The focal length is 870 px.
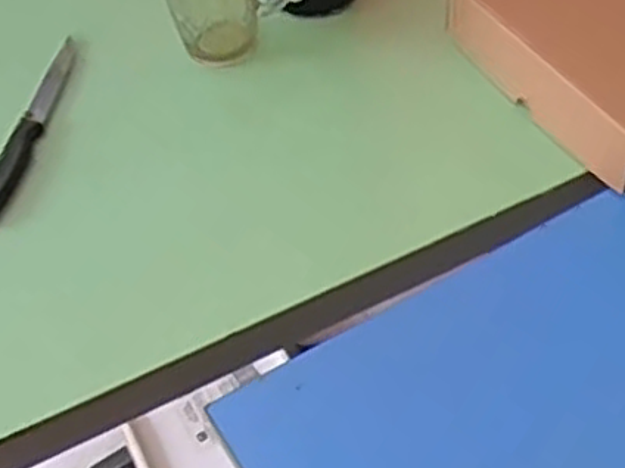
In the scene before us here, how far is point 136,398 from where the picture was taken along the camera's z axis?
55.5 cm

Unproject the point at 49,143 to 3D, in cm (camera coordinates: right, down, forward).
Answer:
(-19.3, -6.5, 70.6)

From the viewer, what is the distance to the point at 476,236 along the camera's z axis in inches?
23.35

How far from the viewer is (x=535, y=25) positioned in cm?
68.3

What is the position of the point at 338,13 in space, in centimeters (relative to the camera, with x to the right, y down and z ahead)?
(2.6, -18.7, 77.7)

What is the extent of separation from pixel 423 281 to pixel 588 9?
0.892 feet

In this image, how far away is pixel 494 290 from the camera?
57.6cm

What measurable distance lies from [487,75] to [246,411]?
0.330 meters

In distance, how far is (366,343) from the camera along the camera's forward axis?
0.549 meters

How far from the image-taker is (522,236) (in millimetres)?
588

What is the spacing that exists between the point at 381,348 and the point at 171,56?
1.049ft

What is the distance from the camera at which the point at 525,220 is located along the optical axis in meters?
0.596

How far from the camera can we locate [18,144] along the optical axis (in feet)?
2.318

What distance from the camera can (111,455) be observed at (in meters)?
1.282

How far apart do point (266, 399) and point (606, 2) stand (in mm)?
417

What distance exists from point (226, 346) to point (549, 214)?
23.8 cm

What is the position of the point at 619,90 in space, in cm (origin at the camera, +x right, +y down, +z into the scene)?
(24.6, -11.5, 68.3)

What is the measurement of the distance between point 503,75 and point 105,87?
308 millimetres
